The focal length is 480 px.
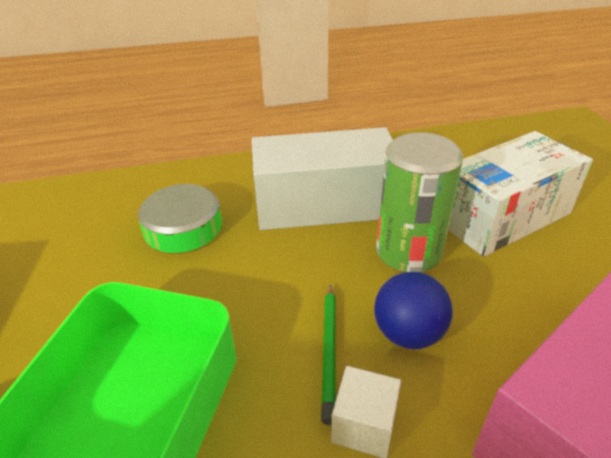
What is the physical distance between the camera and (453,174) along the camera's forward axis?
40.6 cm

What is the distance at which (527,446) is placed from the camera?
289mm

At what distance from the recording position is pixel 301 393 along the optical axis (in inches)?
14.85

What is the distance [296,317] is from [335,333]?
41mm

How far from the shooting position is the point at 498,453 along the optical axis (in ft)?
1.029

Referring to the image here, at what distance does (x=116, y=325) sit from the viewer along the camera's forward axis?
42.9 centimetres

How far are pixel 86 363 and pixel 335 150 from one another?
0.312m

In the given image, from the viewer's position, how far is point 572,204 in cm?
53.0

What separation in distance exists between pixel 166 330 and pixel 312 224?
194 millimetres

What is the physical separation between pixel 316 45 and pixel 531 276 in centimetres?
223.9

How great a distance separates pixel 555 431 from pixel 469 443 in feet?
0.299

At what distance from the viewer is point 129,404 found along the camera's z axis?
369 mm

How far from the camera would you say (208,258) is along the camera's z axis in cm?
49.8

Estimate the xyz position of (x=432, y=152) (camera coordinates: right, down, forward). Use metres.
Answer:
(0.108, -0.066, 0.416)

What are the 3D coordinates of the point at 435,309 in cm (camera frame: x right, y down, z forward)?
(9.9, 6.1, 37.0)

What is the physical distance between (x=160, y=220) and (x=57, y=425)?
208 millimetres

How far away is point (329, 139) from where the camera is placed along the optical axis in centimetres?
53.5

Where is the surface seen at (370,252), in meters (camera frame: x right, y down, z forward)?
(0.067, 0.024, 0.501)
